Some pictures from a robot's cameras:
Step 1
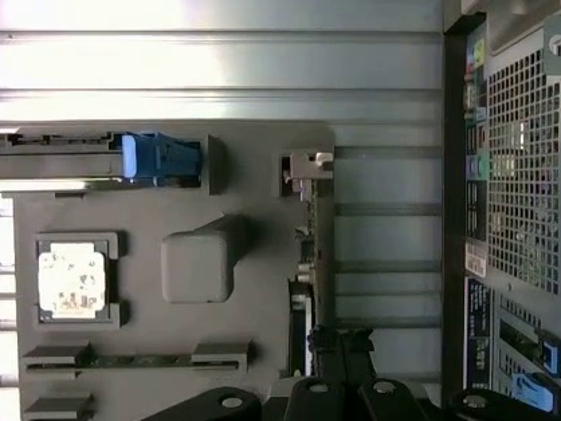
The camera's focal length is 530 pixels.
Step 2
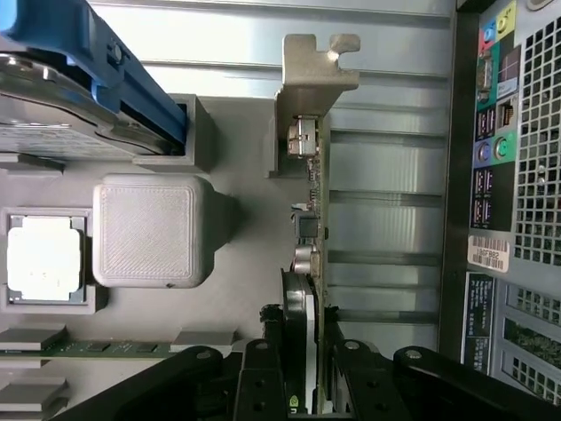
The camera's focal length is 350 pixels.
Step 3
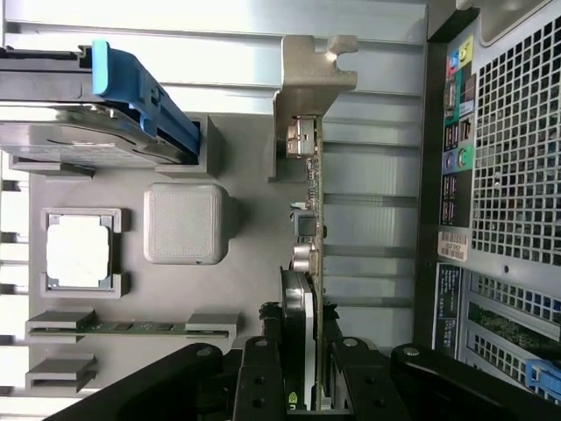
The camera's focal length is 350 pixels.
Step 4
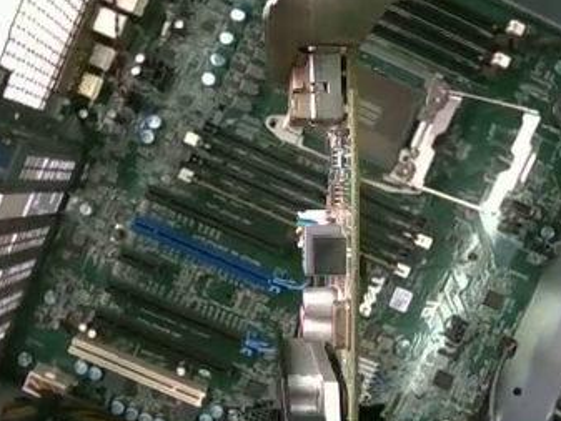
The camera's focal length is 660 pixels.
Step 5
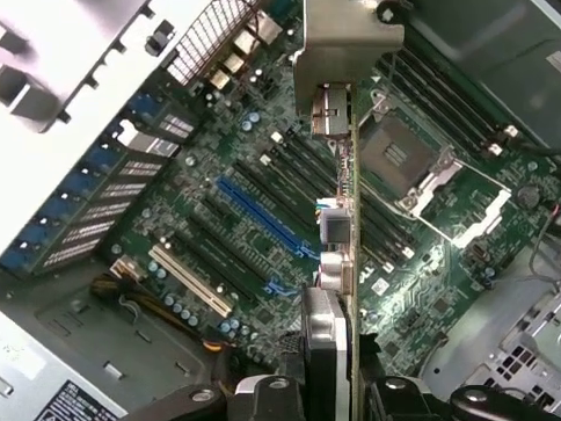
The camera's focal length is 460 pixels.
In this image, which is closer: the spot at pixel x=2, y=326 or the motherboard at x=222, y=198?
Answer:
the spot at pixel x=2, y=326
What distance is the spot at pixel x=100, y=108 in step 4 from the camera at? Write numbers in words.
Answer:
three hundred eighty-six millimetres
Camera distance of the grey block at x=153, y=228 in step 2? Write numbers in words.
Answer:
eighty-four millimetres
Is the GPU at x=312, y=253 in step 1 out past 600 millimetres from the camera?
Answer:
nope
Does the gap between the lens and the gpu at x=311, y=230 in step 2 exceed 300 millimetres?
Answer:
nope
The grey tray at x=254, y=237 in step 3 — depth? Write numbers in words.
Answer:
two hundred sixty millimetres
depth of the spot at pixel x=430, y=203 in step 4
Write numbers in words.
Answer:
three hundred ninety-seven millimetres
